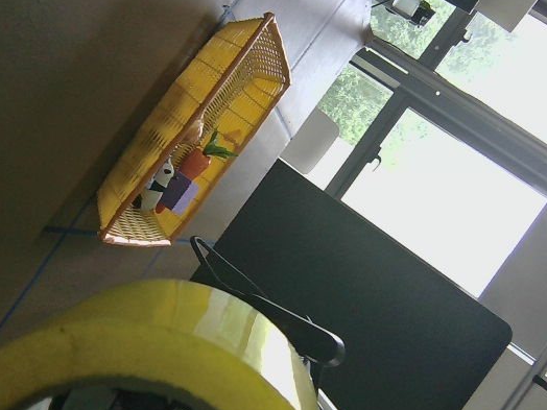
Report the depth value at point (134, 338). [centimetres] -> 10.8 centimetres
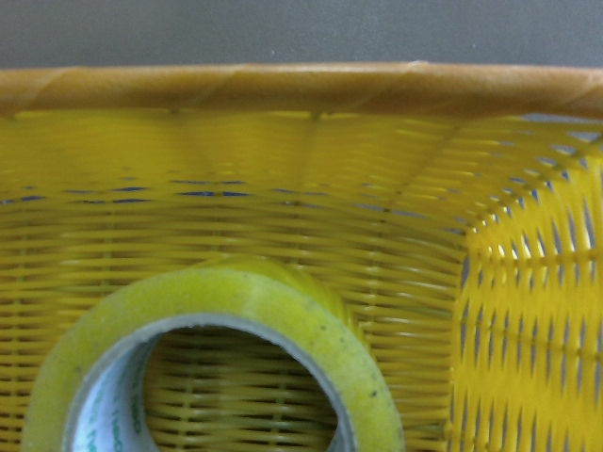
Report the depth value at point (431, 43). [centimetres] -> 17.3 centimetres
